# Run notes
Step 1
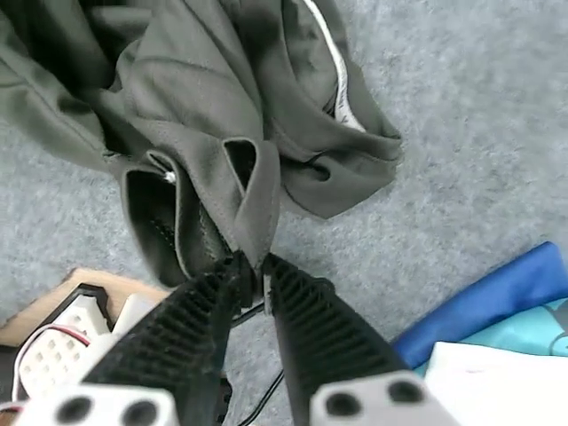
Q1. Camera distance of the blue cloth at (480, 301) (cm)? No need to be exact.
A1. 25 centimetres

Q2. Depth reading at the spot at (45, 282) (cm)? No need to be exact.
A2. 23 centimetres

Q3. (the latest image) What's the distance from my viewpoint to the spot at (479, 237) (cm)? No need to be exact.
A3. 26 centimetres

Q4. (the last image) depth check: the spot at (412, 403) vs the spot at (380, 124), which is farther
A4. the spot at (380, 124)

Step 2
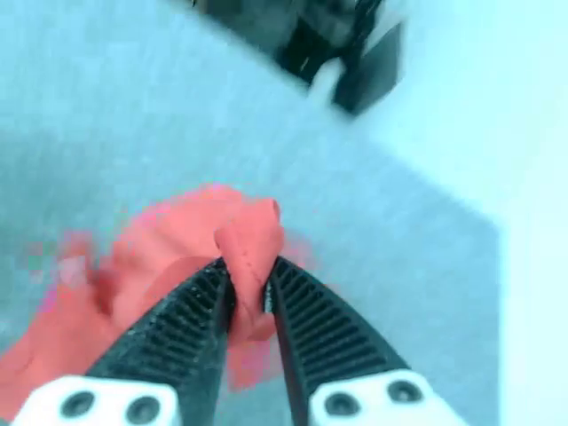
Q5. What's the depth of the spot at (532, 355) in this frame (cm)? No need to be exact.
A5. 49 centimetres

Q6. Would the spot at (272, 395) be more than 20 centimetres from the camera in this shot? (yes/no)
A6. yes

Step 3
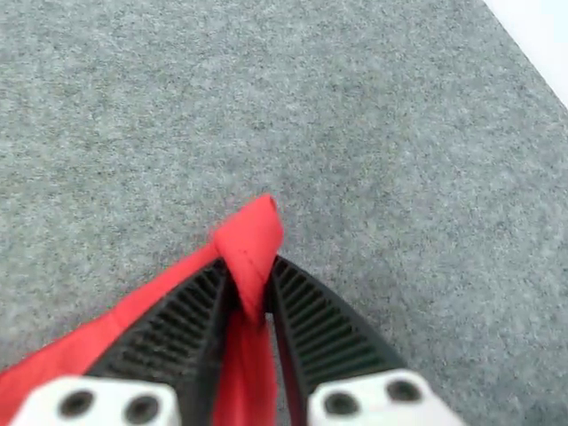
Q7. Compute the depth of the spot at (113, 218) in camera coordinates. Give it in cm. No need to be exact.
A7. 21 centimetres

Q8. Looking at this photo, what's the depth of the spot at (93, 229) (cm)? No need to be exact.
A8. 21 centimetres

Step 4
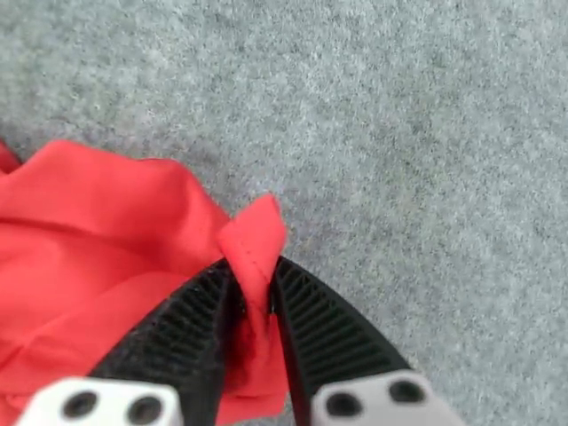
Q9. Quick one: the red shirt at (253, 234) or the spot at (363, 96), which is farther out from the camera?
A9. the spot at (363, 96)

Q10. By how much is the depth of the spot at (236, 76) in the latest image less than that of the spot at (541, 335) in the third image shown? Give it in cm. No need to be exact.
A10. 5 centimetres

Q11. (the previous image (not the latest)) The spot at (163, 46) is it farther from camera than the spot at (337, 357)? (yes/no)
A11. yes

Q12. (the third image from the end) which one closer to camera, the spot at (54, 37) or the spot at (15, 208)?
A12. the spot at (15, 208)

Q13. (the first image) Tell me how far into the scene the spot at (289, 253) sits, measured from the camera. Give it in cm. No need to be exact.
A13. 24 centimetres

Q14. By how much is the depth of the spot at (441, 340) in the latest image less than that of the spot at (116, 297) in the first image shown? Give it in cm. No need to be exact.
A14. 5 centimetres

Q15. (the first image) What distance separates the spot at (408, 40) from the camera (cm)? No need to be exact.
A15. 22 centimetres

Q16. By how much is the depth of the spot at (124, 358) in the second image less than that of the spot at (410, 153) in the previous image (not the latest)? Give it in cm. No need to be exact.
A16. 15 centimetres

